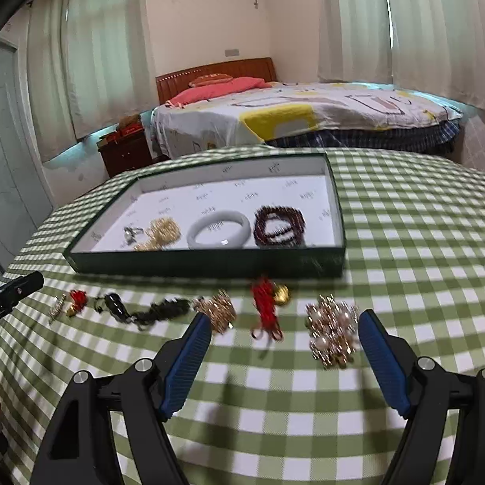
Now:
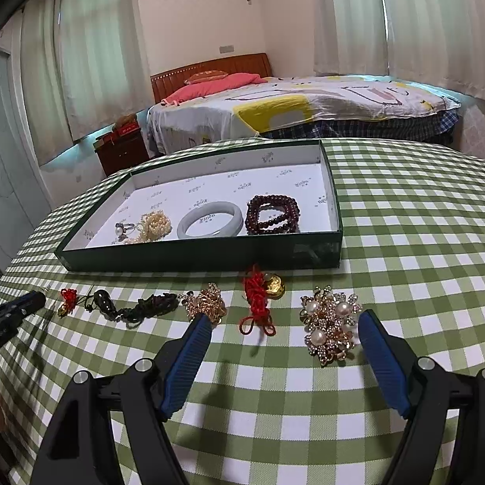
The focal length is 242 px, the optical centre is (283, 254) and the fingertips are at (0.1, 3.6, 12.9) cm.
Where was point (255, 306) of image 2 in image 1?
[264, 313]
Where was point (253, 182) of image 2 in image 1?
[260, 192]
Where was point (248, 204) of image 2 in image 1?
[256, 214]
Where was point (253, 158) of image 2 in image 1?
[259, 168]
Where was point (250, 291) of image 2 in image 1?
[258, 299]
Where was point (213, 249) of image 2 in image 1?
[222, 257]
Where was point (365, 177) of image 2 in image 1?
[367, 190]
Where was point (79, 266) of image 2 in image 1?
[87, 268]
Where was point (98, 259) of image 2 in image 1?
[107, 262]
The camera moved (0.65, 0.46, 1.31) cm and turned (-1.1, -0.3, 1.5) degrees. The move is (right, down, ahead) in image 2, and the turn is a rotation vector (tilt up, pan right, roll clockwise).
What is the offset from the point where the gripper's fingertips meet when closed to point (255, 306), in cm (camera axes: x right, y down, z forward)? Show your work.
Match in image 1: (264, 313)
Lens distortion: small
With the camera's turn undone = (264, 313) rotated by (1.1, 0.3, -1.5) degrees = (267, 309)
Disparity in x = 267 - 255 = 12 px
Pixels from centre = 267 - 283 = -16 px
Depth = (focal length × move right - pixels from centre × move ahead) / disparity = (242 × 0.65 - (-16) × 1.31) / 12 = (157.3 - (-20.96)) / 12 = 178.26 / 12 = 14.9 cm
Right of the camera = (x - centre x) × depth / focal length = (255 - 283) × 14.9 / 242 = -1.7 cm
Down from the camera = (y - centre y) × depth / focal length = (306 - 254) × 14.9 / 242 = 3.2 cm
Offset = (right, down, depth) - fingertips = (-1.7, 3.2, 14.9) - (0.1, 3.6, 12.9) = (-1.8, -0.4, 2.0) cm
Would closing now pinch that exact spot? no
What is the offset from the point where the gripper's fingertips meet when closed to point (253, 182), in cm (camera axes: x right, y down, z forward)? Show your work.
Match in image 1: (260, 192)
Lens distortion: small
With the camera's turn undone = (260, 192) rotated by (1.1, 0.3, -1.5) degrees = (259, 188)
Disparity in x = 259 - 253 = 6 px, too small to triangulate
Estimated depth ≈ 30.0 cm
Right of the camera ≈ -3.8 cm
Down from the camera ≈ -9.3 cm
Offset = (right, down, depth) - fingertips = (-3.8, -9.3, 30.0) - (0.1, 3.6, 12.9) = (-3.9, -12.9, 17.1) cm
Would closing now pinch that exact spot? no
